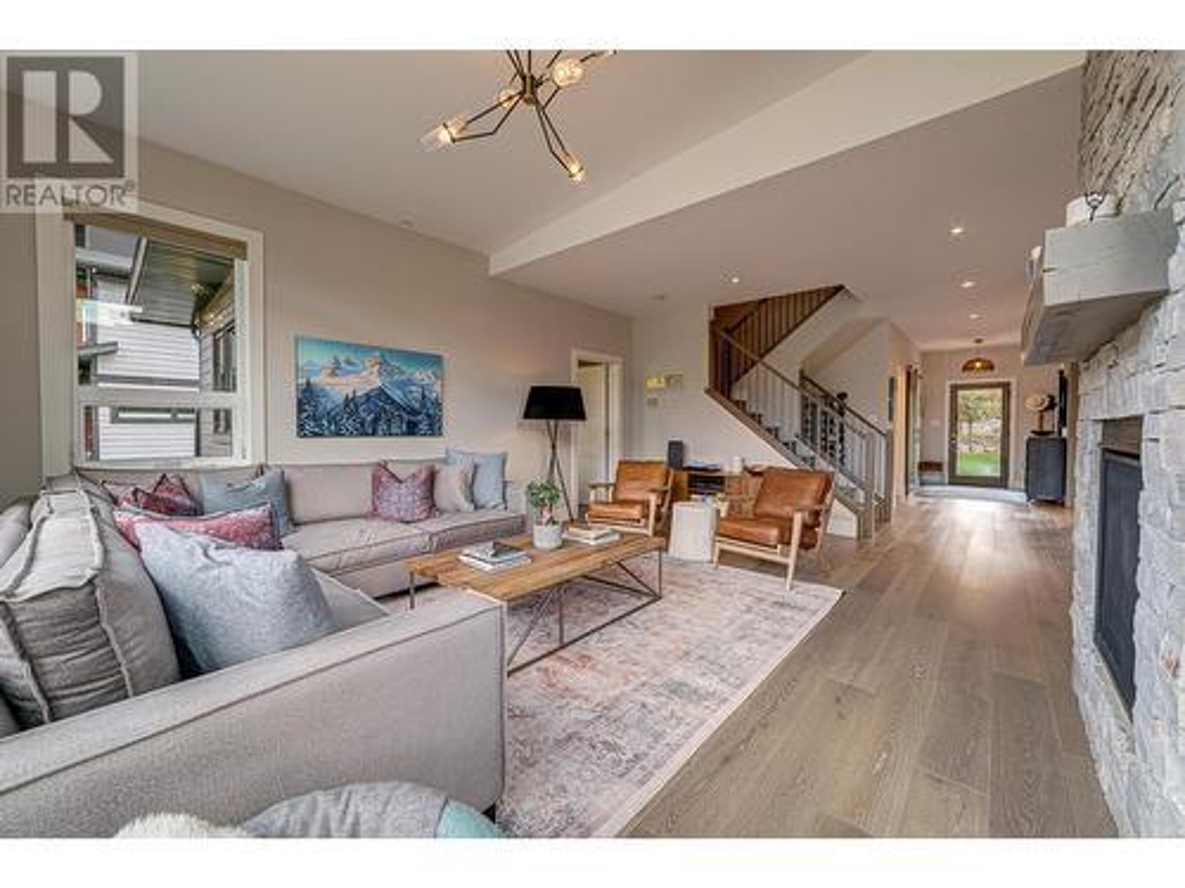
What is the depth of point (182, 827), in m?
0.661
